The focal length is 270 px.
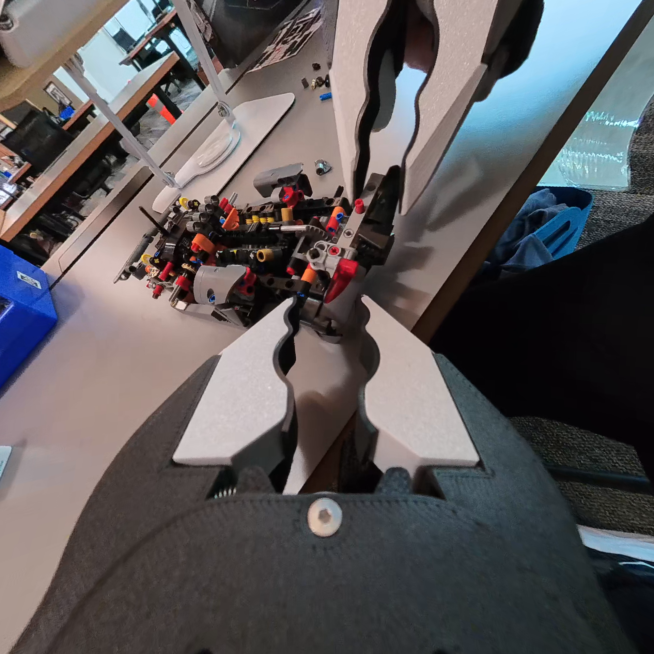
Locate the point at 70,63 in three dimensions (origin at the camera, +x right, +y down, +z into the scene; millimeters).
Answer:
(-232, -238, 248)

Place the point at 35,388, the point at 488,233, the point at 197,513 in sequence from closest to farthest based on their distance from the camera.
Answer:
the point at 197,513 < the point at 488,233 < the point at 35,388

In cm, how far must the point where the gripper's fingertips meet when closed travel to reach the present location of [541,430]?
81.5

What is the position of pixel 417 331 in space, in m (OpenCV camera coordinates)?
(0.049, 0.002, 0.147)

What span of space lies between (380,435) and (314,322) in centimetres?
7.9

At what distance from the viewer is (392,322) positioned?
109 mm

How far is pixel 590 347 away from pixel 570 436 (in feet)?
1.963

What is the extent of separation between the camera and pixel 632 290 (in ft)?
0.745

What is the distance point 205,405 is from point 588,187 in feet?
3.149

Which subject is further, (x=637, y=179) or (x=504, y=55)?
(x=637, y=179)

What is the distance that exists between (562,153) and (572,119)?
26.50 inches

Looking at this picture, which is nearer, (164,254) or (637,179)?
(164,254)

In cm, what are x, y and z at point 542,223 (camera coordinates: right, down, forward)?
(48.8, -23.5, 62.2)

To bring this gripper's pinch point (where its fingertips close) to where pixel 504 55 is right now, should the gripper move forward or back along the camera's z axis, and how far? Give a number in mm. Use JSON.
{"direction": "back", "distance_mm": 31}

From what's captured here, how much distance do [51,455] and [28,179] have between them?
430.3 cm

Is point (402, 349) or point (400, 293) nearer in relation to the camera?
point (402, 349)

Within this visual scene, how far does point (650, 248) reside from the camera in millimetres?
227

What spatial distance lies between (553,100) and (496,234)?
98mm

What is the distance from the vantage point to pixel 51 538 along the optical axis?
198 millimetres

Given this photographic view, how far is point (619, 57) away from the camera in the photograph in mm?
176

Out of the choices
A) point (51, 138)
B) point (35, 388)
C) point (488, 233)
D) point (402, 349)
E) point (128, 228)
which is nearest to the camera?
point (402, 349)

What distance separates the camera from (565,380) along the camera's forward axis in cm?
26.4

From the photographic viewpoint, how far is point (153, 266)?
259 mm

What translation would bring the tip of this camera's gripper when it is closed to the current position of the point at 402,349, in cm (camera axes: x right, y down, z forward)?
(2.6, 2.3, -5.6)

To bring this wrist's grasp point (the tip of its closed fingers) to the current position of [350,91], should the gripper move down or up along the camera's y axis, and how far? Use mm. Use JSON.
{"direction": "up", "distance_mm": 101}

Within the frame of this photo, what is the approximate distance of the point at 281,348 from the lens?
0.323 feet

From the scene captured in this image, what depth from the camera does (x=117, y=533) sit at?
0.051 meters
